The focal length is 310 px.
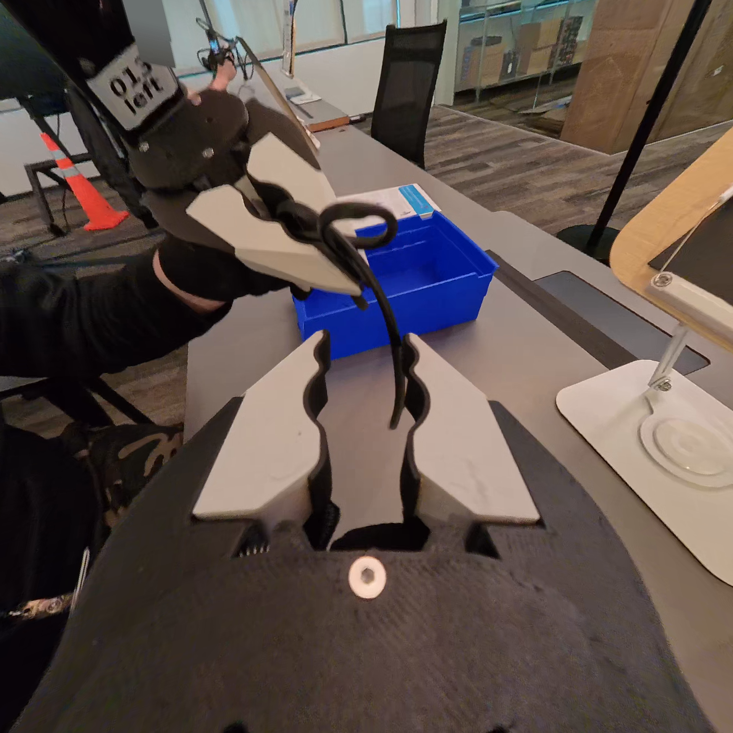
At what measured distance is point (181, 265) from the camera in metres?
0.252

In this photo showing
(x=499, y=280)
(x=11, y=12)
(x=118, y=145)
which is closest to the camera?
(x=11, y=12)

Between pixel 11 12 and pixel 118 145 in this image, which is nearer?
pixel 11 12

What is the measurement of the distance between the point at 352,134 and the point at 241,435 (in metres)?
1.735

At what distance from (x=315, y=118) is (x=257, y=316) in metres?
1.525

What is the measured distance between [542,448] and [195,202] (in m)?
0.192

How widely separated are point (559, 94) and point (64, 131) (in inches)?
216.81

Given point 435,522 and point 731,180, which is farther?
point 731,180

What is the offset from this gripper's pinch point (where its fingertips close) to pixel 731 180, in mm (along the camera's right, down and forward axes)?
(301, -139, 102)

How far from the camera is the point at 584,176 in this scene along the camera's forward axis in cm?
235.9

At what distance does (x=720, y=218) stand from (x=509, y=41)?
549.6 cm

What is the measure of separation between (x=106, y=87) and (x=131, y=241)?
10.675 feet

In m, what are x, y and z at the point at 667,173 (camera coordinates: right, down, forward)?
(2.184, -1.399, 2.229)

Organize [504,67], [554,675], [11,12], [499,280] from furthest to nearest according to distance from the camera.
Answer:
[504,67]
[499,280]
[11,12]
[554,675]

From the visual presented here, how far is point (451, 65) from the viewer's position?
400.2 centimetres

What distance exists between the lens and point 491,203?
2.244 metres

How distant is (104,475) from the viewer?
38.6cm

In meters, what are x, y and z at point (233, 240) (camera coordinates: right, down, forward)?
(-0.065, -0.062, 0.152)

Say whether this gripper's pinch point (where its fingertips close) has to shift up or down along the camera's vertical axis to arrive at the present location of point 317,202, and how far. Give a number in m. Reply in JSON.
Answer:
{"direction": "up", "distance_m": 0.066}

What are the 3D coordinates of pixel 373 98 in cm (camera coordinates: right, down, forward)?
(9.4, -377.1, 433.0)

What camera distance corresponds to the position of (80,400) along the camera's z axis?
529mm

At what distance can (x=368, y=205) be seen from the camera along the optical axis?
0.352 feet

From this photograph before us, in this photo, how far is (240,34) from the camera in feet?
11.654

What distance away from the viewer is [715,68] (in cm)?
233.5

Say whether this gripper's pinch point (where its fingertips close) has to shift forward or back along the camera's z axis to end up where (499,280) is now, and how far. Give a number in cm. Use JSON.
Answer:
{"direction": "forward", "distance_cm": 41.8}

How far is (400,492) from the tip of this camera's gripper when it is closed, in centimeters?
24.8

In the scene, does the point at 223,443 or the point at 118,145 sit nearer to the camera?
the point at 223,443
